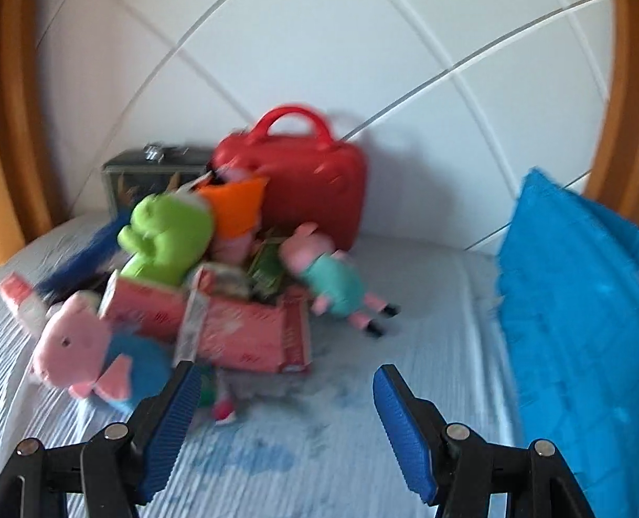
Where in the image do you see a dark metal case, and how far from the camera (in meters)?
(148,176), 0.590 meters

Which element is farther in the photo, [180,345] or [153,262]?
[153,262]

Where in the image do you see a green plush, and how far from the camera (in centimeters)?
(163, 234), 39.9 centimeters

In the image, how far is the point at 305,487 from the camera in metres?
0.291

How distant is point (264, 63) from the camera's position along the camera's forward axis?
1.880ft

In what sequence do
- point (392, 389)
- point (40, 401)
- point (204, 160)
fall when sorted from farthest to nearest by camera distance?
point (204, 160), point (40, 401), point (392, 389)

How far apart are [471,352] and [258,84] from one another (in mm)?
653

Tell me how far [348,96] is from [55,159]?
32.13 inches

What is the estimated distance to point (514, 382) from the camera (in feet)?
1.422

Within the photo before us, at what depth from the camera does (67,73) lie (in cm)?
53.7

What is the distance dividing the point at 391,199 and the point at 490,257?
0.318 meters

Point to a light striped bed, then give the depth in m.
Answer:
[285,506], 0.268 m

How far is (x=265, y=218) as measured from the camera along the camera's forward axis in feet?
1.896

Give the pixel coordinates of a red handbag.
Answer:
[306, 182]

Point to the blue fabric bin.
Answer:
(600, 349)

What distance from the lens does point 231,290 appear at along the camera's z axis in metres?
0.435

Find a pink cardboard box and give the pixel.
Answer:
(243,323)

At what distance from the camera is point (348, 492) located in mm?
291

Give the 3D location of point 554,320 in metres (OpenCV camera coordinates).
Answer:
(0.298, 0.068, 0.321)

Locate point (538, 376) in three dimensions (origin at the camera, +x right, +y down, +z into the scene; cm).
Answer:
(30.1, 14.9, 34.1)

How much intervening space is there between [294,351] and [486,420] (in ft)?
0.992

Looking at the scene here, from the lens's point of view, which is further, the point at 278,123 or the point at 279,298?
the point at 278,123

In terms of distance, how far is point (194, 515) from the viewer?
241mm
